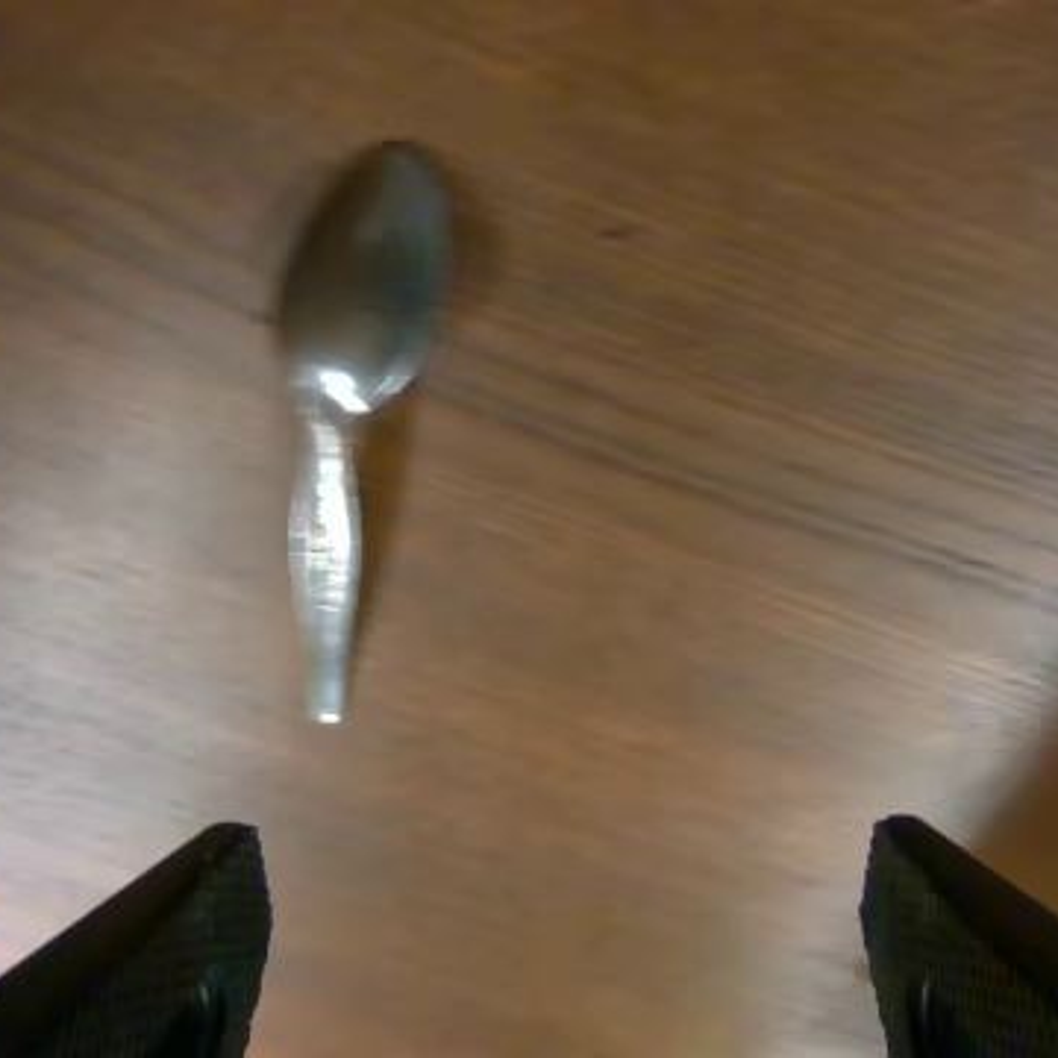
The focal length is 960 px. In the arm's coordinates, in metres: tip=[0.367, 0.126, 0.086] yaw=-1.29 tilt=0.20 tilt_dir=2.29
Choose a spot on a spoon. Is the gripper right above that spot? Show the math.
Spoon: pixel (365, 280)
Going straight down, the gripper lands at: (662, 456)
Gap right in the picture ≈ -0.050 m
Gap up in the picture ≈ 0.032 m
Picture right, in the arm's axes = (cos(yaw), sin(yaw)) = (cos(-1.29), sin(-1.29)) = (0.277, -0.961)
Picture up, in the arm's axes = (-sin(yaw), cos(yaw)) = (0.961, 0.277)
Move = gap right × picture right + gap up × picture up = -0.050 × (0.277, -0.961) + 0.032 × (0.961, 0.277) = (0.017, 0.057) m
Target = tip + move = (0.367, 0.126) + (0.017, 0.057) = (0.384, 0.183) m
Distance to move = √(0.017² + 0.057²) = 0.059 m
Lined up (within 0.02 m)? 0.059 ≥ 0.02, so no
